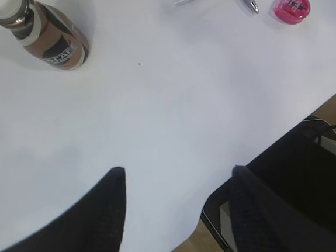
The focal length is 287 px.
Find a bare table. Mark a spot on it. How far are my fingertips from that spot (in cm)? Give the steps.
Where the fingertips would meet: at (178, 187), depth ~ 12.0 cm
Bare table: at (178, 116), depth ~ 38.4 cm
Ahead = object depth - fingertip depth = 38.4 - 12.0 = 26.4 cm
Right of the fingertips ~ 0.5 cm
Down from the fingertips ~ -2.6 cm
Straight-line distance = sqrt(ahead**2 + right**2 + down**2) = sqrt(26.4**2 + 0.5**2 + (-2.6)**2) = 26.5 cm
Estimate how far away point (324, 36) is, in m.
0.390
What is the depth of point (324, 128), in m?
0.978
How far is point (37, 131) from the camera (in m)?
0.384
